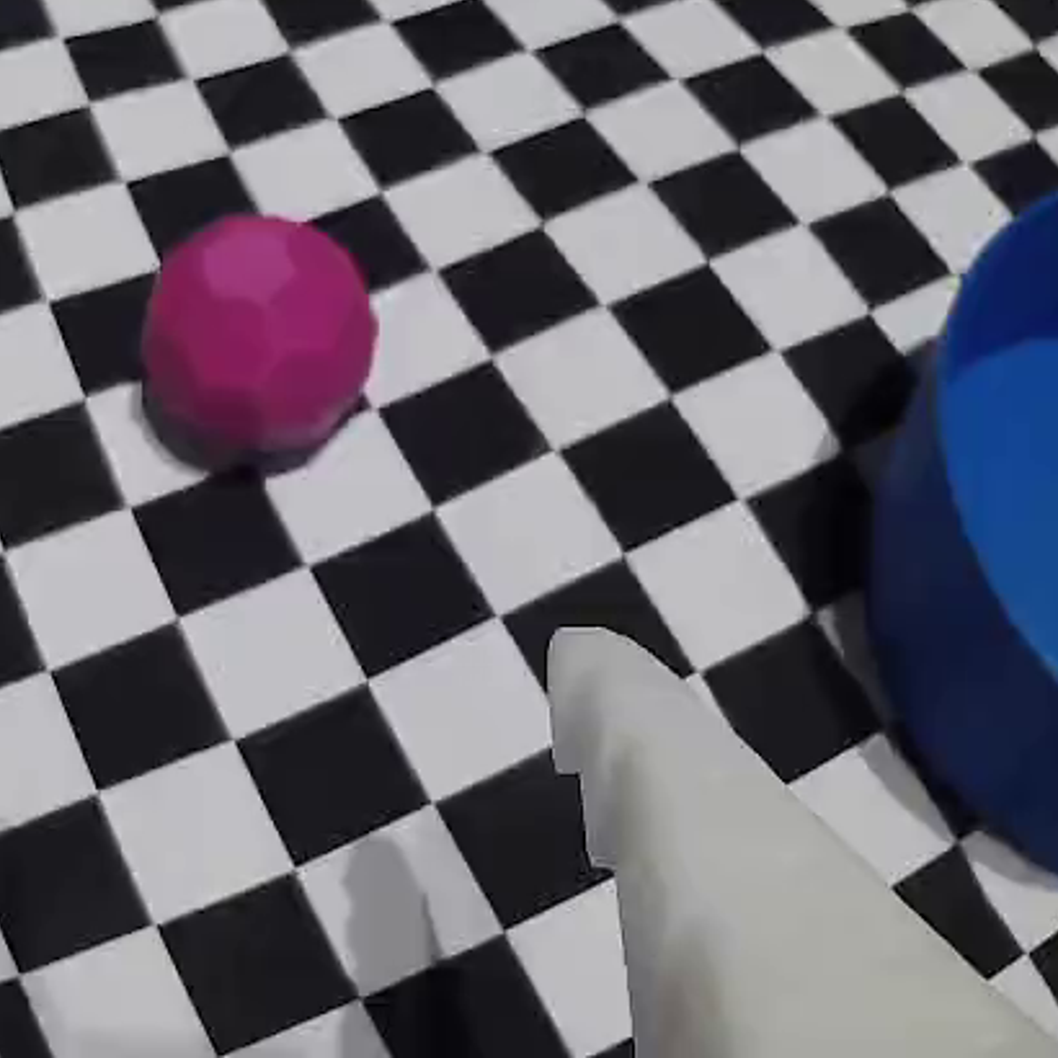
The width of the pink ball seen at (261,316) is 3 cm.
